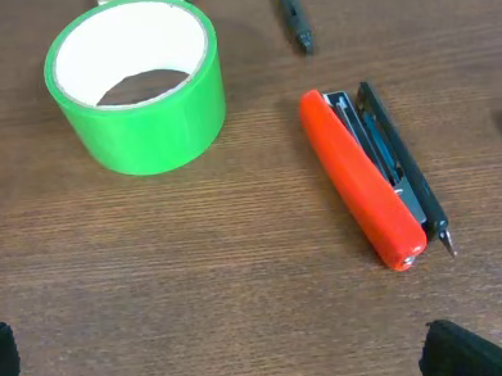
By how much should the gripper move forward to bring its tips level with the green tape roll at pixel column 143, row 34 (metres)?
~0.193m.
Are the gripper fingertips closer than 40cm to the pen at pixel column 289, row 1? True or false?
True.
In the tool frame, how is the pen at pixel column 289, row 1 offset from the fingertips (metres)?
Right 0.043m, then up 0.067m, then forward 0.243m.
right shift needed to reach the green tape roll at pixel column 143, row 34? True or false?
False.
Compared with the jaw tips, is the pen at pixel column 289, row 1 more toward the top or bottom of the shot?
Top.
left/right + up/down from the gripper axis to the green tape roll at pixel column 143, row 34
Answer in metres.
Left 0.049m, then up 0.050m.
